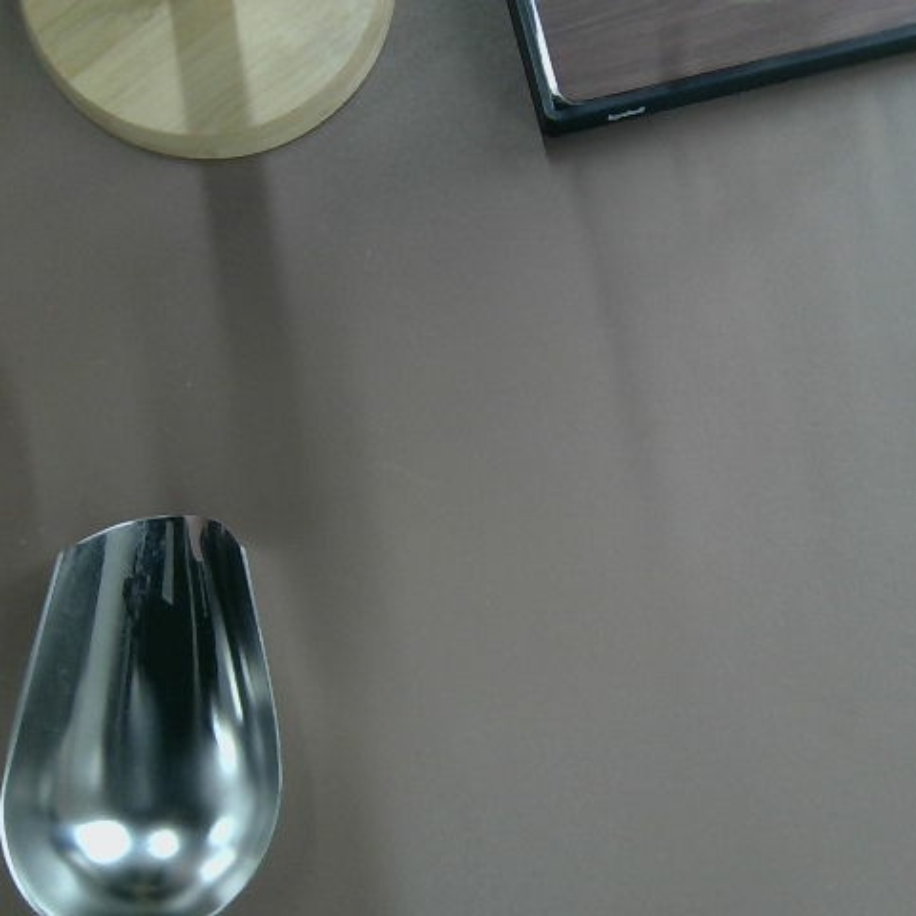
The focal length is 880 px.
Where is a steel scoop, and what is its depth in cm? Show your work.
Position in the image: (142, 773)
Edges: (18, 716), (273, 716)
Span in pixels = 273 - 18 = 255 px
True span ≈ 9.0 cm
Distance = focal length · true span / span in pixels = 880 · 9.0 / 255 = 31.1 cm
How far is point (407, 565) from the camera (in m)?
0.353
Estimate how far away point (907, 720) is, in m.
0.358
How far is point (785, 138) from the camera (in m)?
0.369
